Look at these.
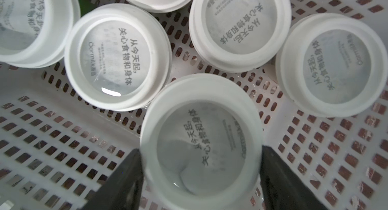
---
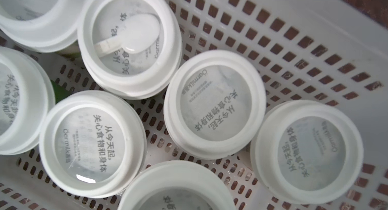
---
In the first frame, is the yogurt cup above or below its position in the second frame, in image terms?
Above
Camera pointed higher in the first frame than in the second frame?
No
